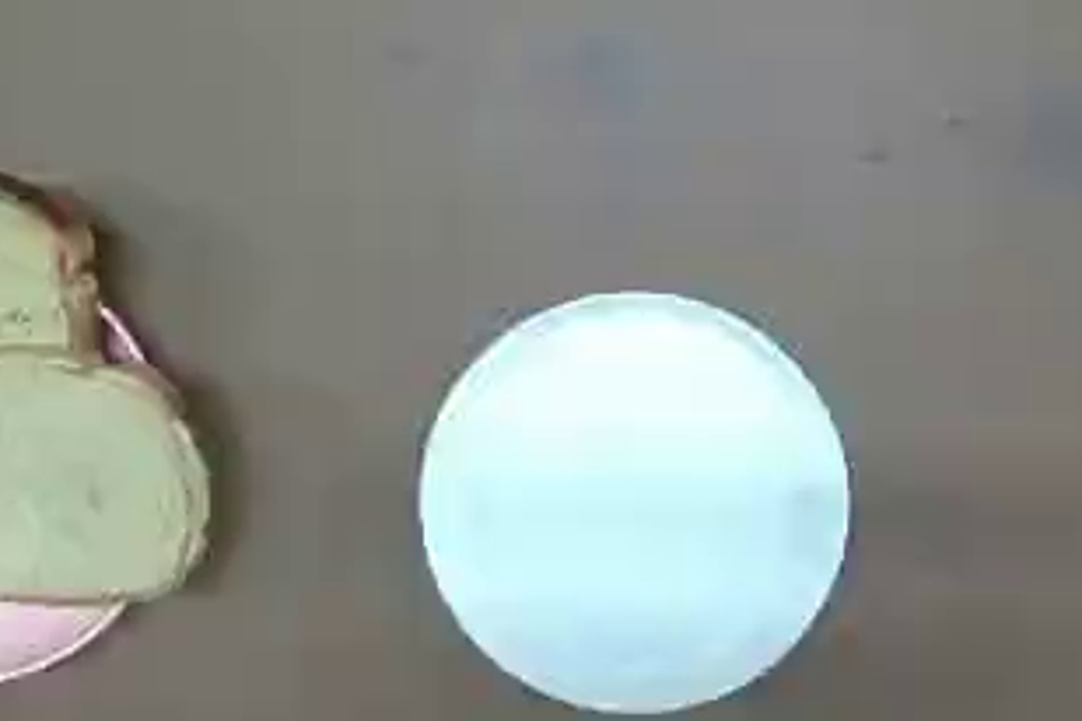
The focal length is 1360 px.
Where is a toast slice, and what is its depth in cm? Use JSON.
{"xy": [40, 477], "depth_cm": 55.7}
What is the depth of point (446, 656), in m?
0.612
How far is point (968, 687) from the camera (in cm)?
61.4
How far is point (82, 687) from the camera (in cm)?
61.3
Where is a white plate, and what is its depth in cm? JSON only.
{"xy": [632, 488], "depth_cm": 58.3}
